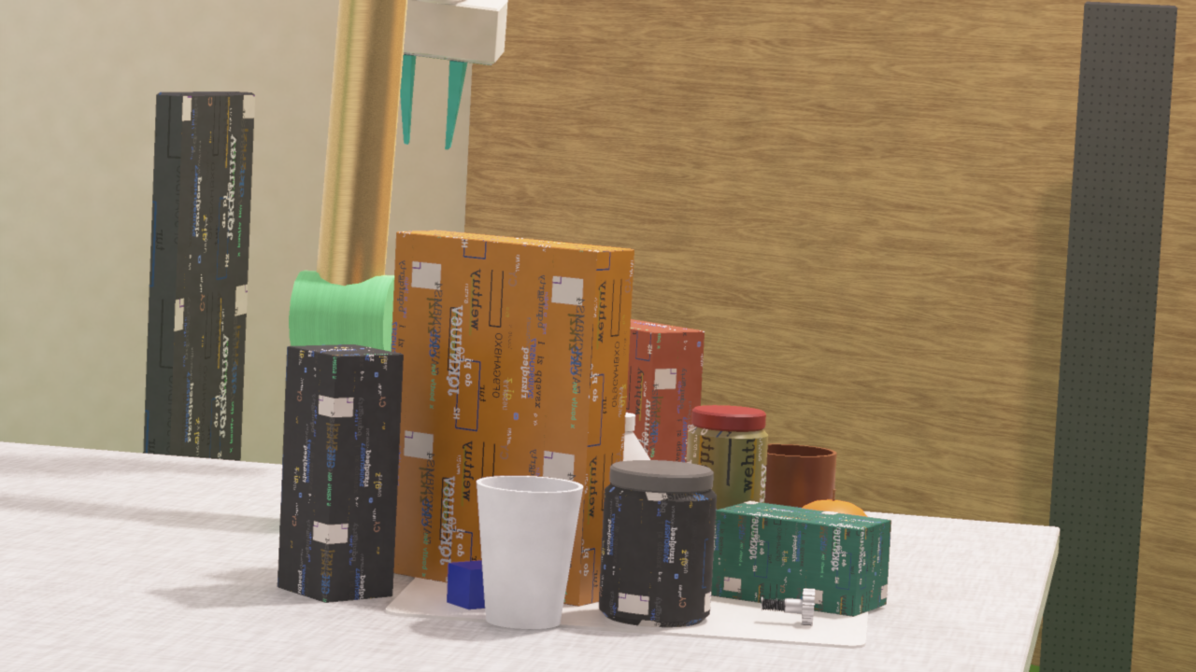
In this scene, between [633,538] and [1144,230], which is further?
[1144,230]

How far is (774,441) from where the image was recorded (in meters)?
5.869

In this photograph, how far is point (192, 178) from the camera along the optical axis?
13.852 ft

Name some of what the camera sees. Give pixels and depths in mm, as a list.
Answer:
- cube [465,584]: 2305 mm

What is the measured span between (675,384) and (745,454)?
18.8cm

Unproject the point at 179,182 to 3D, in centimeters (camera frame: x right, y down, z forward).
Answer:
(-60.1, -22.1, 416.8)

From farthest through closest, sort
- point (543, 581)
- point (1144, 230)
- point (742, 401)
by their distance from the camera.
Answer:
point (742, 401)
point (1144, 230)
point (543, 581)

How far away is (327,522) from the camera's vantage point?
230.8 cm

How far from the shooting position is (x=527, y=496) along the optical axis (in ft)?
7.270

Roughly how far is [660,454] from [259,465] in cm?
57.7

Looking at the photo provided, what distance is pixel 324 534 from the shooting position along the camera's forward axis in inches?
90.99

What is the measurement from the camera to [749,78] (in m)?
5.886

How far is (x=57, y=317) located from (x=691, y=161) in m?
1.334

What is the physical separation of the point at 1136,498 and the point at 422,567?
2.629 metres

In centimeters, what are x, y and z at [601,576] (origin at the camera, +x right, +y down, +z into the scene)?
(0.3, 19.1, 229.8)

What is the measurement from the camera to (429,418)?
241.3 cm

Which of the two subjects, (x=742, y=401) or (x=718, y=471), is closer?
(x=718, y=471)

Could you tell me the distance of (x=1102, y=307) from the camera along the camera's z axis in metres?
4.820
